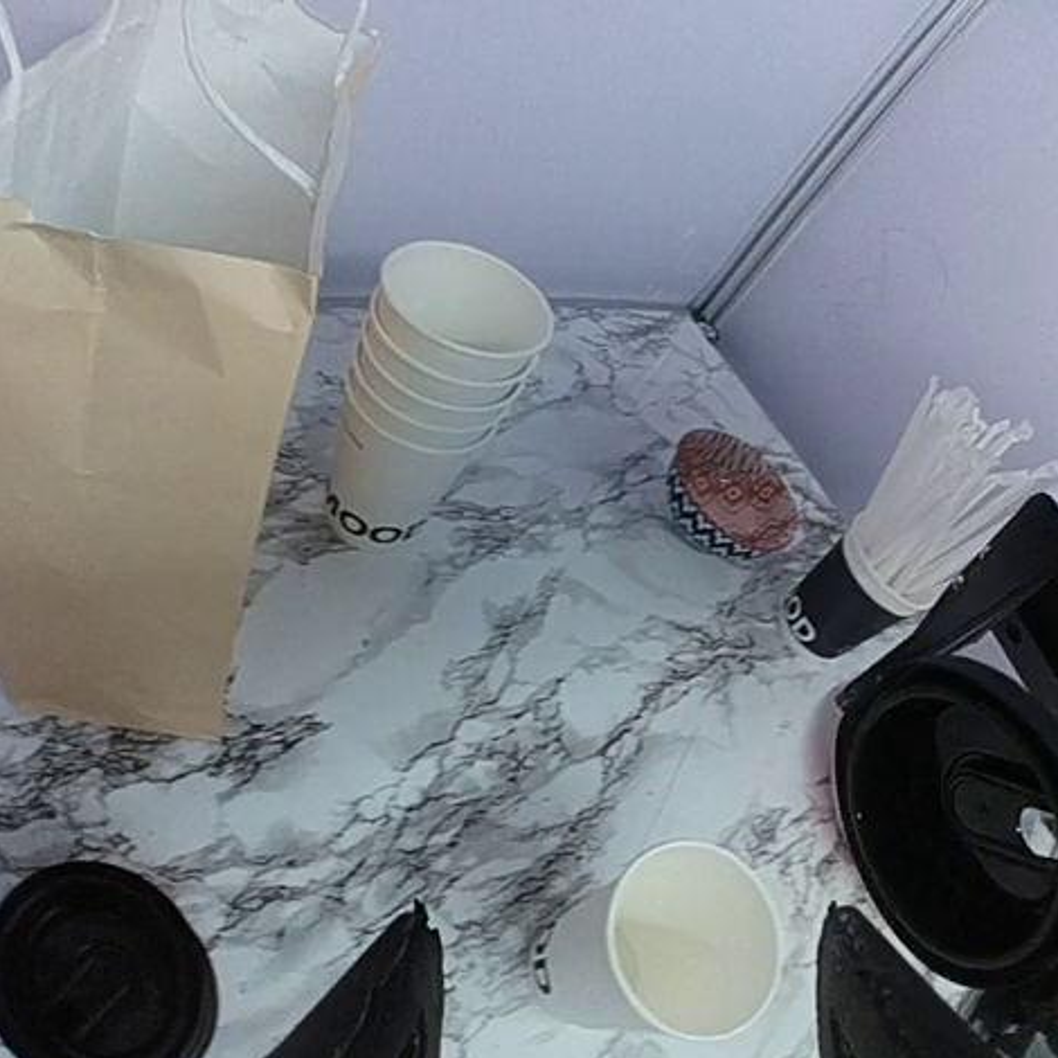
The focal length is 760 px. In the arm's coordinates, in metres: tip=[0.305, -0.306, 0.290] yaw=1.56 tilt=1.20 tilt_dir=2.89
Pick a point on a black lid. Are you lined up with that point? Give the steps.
Black lid: pixel (100, 989)
Going straight down, the gripper lands at: (307, 1022)
Gap right in the picture: about -0.089 m
Gap up in the picture: about -0.010 m (as if seen from straight overhead; perspective puts the point's pixel above the landing spot)
Picture right, in the arm's axes = (cos(yaw), sin(yaw)) = (cos(1.56), sin(1.56)) = (0.011, 1.000)
Picture up, in the arm's axes = (-sin(yaw), cos(yaw)) = (-1.000, 0.011)
Move = gap right * picture right + gap up * picture up = -0.089 * (0.011, 1.000) + (-0.010) * (-1.000, 0.011) = (0.009, -0.089) m
Target = tip + move = (0.305, -0.306) + (0.009, -0.089) = (0.314, -0.395) m
Distance to move = sqrt(0.009^2 + (-0.089)^2) = 0.089 m
Lined up (within 0.02 m)? 0.089 >= 0.02, so no
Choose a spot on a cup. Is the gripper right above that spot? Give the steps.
Cup: pixel (669, 951)
Going straight down, the gripper lands at: (307, 1022)
Gap right in the picture: about 0.156 m
Gap up in the picture: about 0.051 m
Picture right, in the arm's axes = (cos(yaw), sin(yaw)) = (cos(1.56), sin(1.56)) = (0.011, 1.000)
Picture up, in the arm's axes = (-sin(yaw), cos(yaw)) = (-1.000, 0.011)
Move = gap right * picture right + gap up * picture up = 0.156 * (0.011, 1.000) + 0.051 * (-1.000, 0.011) = (-0.049, 0.157) m
Target = tip + move = (0.305, -0.306) + (-0.049, 0.157) = (0.256, -0.149) m
Distance to move = sqrt((-0.049)^2 + 0.157^2) = 0.164 m
Lined up (within 0.02 m)? 0.164 >= 0.02, so no
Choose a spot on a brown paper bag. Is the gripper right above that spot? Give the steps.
Brown paper bag: pixel (104, 381)
Going straight down, the gripper lands at: (307, 1022)
Gap right in the picture: about -0.119 m
Gap up in the picture: about 0.115 m
Picture right, in the arm's axes = (cos(yaw), sin(yaw)) = (cos(1.56), sin(1.56)) = (0.011, 1.000)
Picture up, in the arm's axes = (-sin(yaw), cos(yaw)) = (-1.000, 0.011)
Move = gap right * picture right + gap up * picture up = -0.119 * (0.011, 1.000) + 0.115 * (-1.000, 0.011) = (-0.116, -0.118) m
Target = tip + move = (0.305, -0.306) + (-0.116, -0.118) = (0.189, -0.424) m
Distance to move = sqrt((-0.116)^2 + (-0.118)^2) = 0.165 m
Lined up (within 0.02 m)? 0.165 >= 0.02, so no
